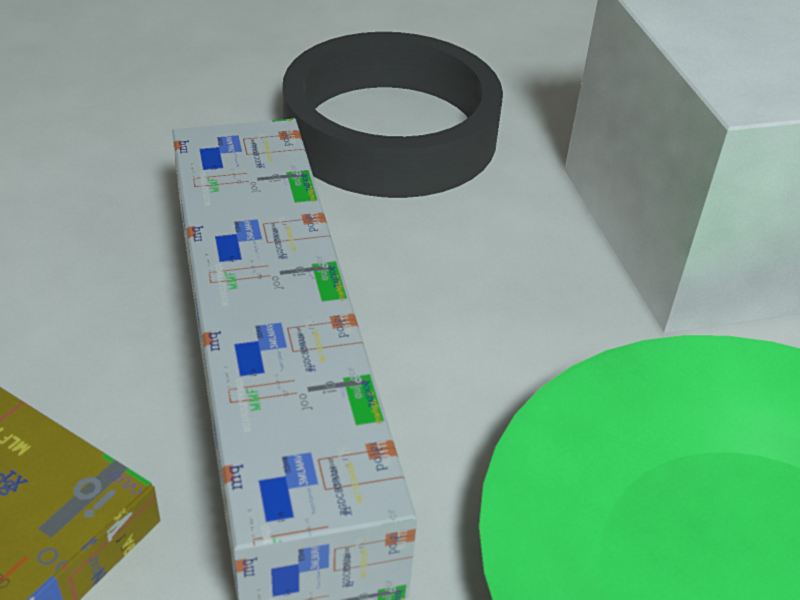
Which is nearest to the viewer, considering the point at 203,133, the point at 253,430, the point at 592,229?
the point at 253,430

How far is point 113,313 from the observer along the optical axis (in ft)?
1.20

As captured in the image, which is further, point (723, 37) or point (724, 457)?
point (723, 37)

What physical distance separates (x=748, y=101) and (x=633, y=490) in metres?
0.13

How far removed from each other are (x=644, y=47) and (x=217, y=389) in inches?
7.39

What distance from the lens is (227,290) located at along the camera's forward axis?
31.9 centimetres

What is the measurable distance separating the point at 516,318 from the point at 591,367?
50 millimetres

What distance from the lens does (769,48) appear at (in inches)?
13.78

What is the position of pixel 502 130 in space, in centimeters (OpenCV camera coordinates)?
(4.6, -7.5, 46.2)

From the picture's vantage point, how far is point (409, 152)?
407mm

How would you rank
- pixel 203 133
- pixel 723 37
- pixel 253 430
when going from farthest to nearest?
pixel 203 133
pixel 723 37
pixel 253 430

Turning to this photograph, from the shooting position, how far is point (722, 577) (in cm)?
29.3

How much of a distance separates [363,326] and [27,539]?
0.14m

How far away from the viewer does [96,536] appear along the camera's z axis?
278 mm

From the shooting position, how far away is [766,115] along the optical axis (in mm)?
319

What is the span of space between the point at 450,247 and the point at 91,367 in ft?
0.46

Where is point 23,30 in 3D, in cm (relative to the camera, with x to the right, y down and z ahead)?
(-18.3, -13.1, 50.4)

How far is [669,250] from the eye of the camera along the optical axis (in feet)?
1.18

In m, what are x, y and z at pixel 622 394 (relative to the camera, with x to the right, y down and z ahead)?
(0.070, 0.030, 0.328)

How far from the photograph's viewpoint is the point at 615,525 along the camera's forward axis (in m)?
0.30

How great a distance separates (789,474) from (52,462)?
22.1 centimetres

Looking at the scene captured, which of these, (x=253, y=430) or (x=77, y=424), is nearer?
(x=253, y=430)

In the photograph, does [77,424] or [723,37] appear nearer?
[77,424]
